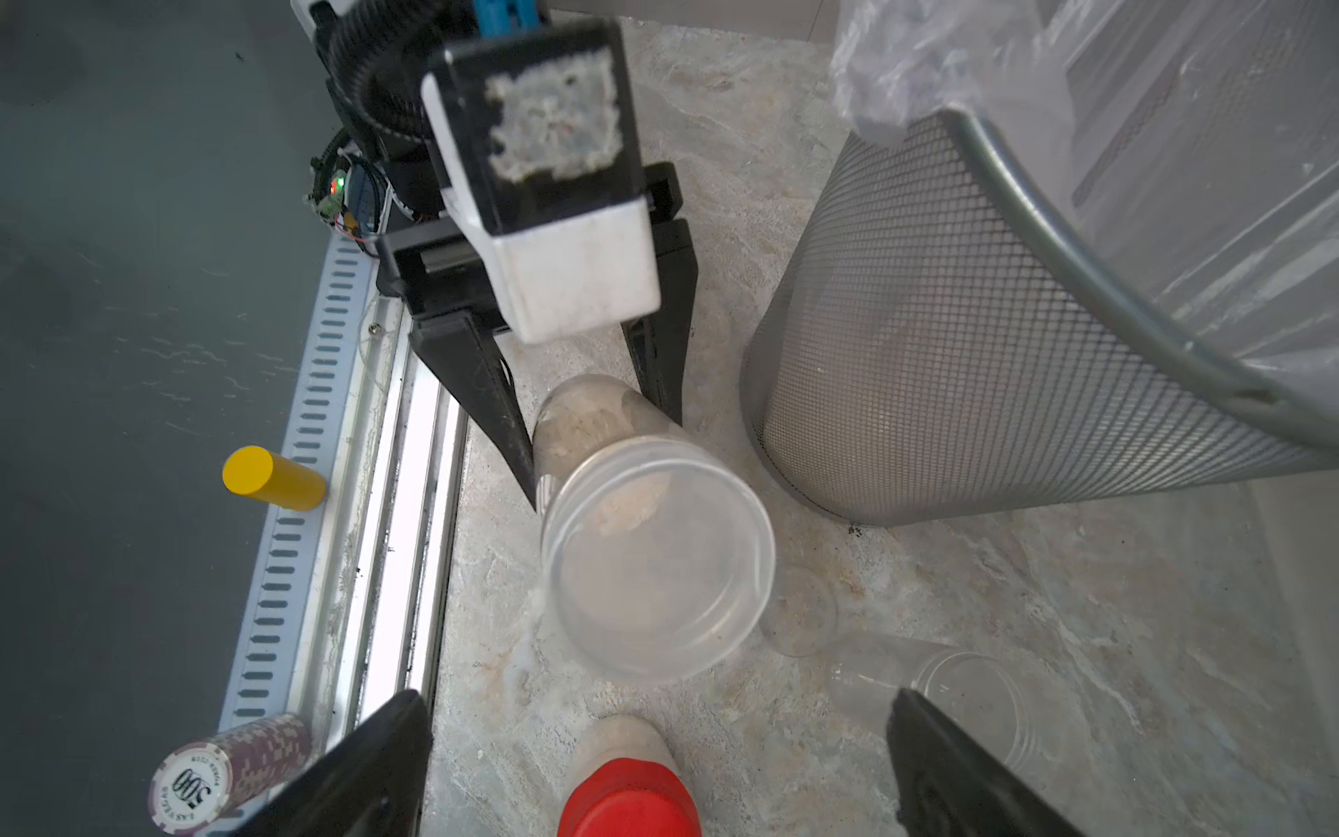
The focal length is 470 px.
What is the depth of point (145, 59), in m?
0.455
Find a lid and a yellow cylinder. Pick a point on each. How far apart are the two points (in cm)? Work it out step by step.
Lid: at (634, 797), depth ≈ 21.9 cm
Yellow cylinder: at (267, 478), depth ≈ 30.2 cm
Gap in the image plane ≈ 27.4 cm
Depth gap = 30.2 - 21.9 = 8.3 cm
Total distance = √(gap in the image plane² + depth gap²) = √(27.4² + 8.3²) = 28.6 cm
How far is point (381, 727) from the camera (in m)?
0.079
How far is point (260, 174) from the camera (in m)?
0.431
